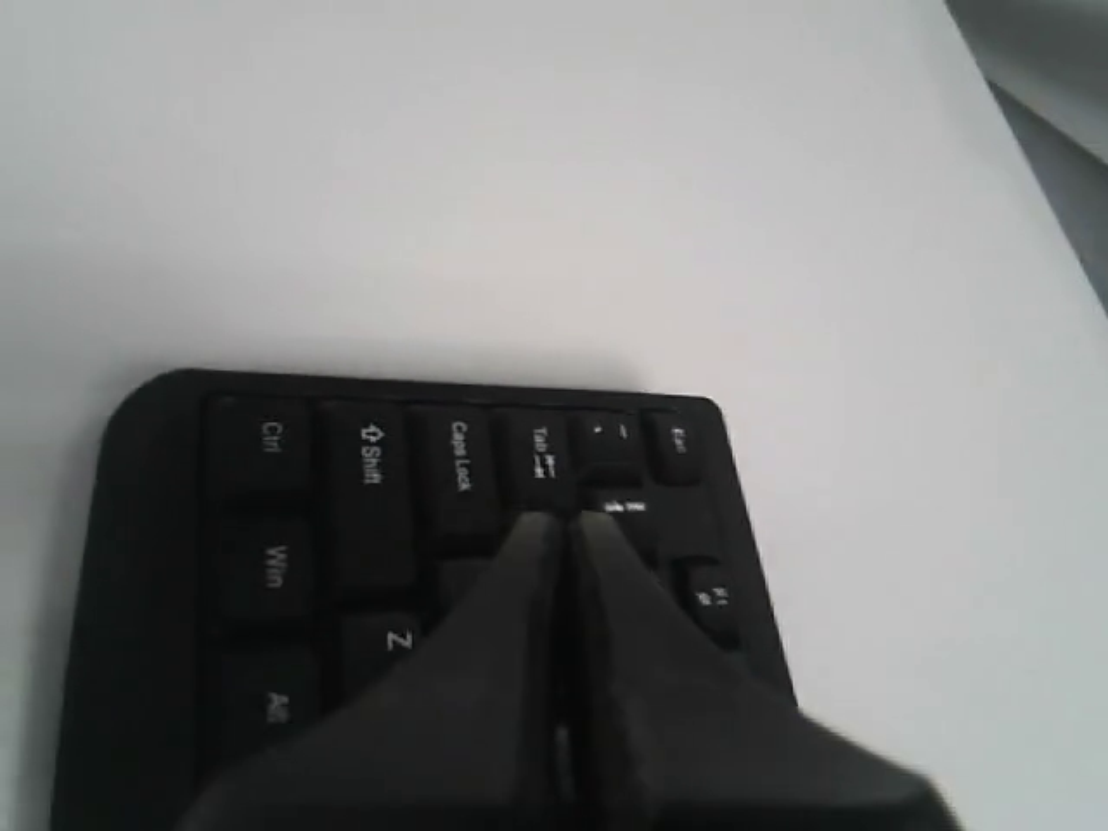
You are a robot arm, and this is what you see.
Question: Do you know how wide the key seen at (364, 433) is (inches)? Answer in JSON.
Answer: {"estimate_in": 0.6}

Question: What's the depth of the keyboard seen at (289, 527) in this frame (inches)? Answer in JSON.
Answer: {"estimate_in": 6.1}

Question: From the camera, how far is the key seen at (364, 433) (inches)? Answer in JSON.
Answer: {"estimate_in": 6.7}

